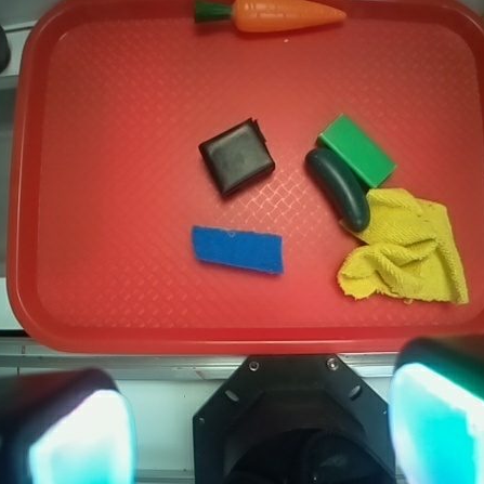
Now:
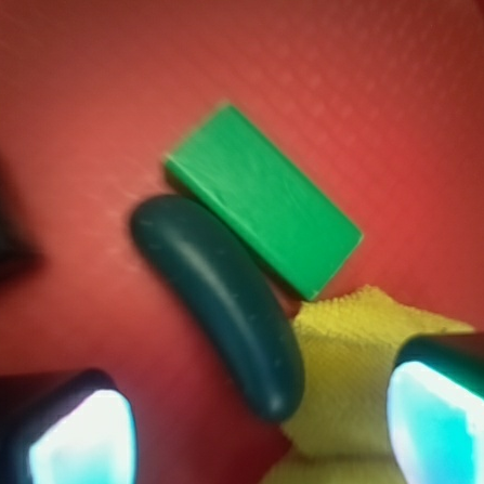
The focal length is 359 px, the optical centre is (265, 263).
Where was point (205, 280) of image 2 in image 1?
[335, 177]
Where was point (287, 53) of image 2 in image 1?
[367, 89]
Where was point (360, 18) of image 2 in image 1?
[402, 69]
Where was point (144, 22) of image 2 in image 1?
[307, 79]
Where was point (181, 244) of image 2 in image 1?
[327, 164]
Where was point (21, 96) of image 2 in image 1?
[261, 111]
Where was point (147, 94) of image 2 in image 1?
[309, 110]
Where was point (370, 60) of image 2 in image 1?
[407, 89]
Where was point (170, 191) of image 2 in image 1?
[321, 146]
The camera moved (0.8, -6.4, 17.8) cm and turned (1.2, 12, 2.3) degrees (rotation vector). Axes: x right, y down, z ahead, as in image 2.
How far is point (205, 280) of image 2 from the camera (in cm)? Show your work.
In image 1: (335, 177)
Lens distortion: small
Corrected for the turn = (335, 177) rotated by (-1.2, -12, -2.3) degrees = (256, 185)
Parallax in y = 185 - 280 = -95 px
Pixels from centre = 185 - 263 = -78 px
Depth = (focal length * move down - pixels from centre * move ahead) / parallax = (359 * (-6.4) - (-78) * 17.8) / (-95) = (-2297.6 - (-1388.4)) / (-95) = -909.2 / (-95) = 9.6 cm
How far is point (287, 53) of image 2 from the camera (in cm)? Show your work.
In image 1: (367, 89)
Lens distortion: too large to triangulate
Depth ≈ 12.9 cm
